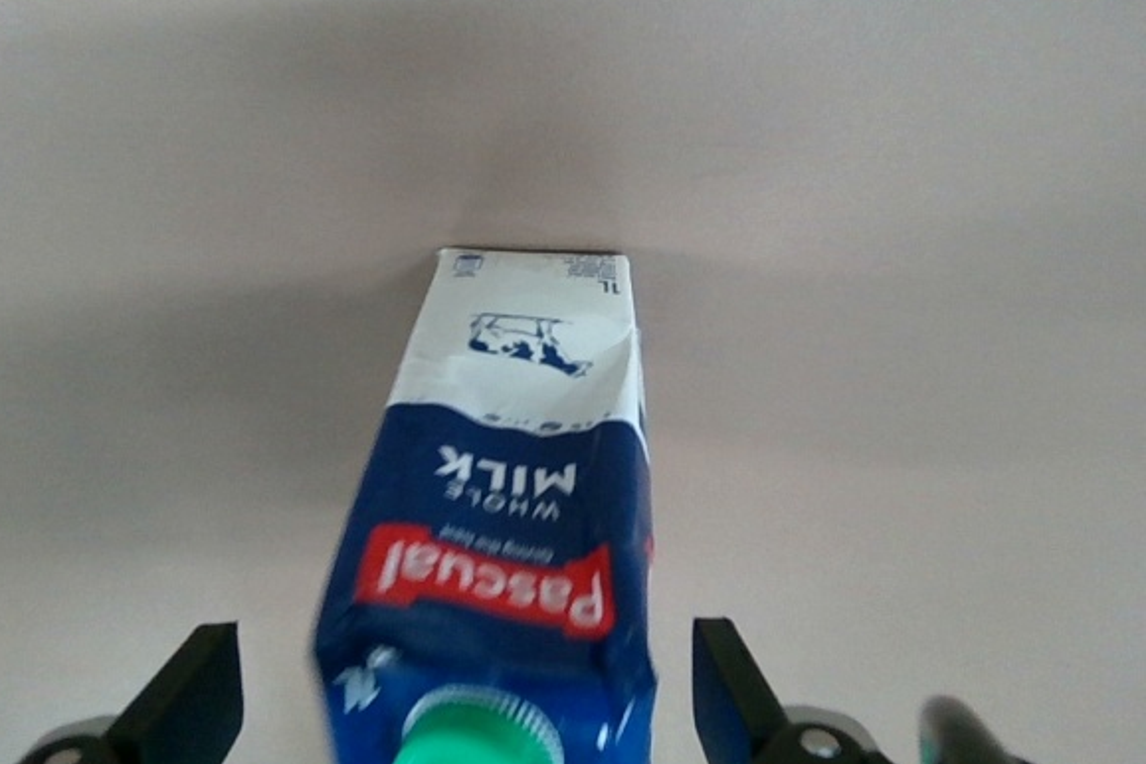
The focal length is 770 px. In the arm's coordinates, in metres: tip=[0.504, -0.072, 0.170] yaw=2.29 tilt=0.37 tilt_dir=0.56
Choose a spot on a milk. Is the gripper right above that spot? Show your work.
Milk: pixel (513, 531)
Spot straight below the gripper: (467, 632)
Offset right in the image ≈ 0.009 m
Offset up in the image ≈ 0.008 m
Image right, in the arm's axes = (cos(yaw), sin(yaw)) = (cos(2.29), sin(2.29)) = (-0.659, 0.752)
Image up, in the arm's axes = (-sin(yaw), cos(yaw)) = (-0.752, -0.659)
Move = offset right × image right + offset up × image up = 0.009 × (-0.659, 0.752) + 0.008 × (-0.752, -0.659) = (-0.012, 0.001) m
Goal = tip + move = (0.504, -0.072) + (-0.012, 0.001) = (0.492, -0.071) m
Distance to move = √((-0.012)² + 0.001²) = 0.012 m
Lined up (within 0.02 m)? 0.012 < 0.02, so yes
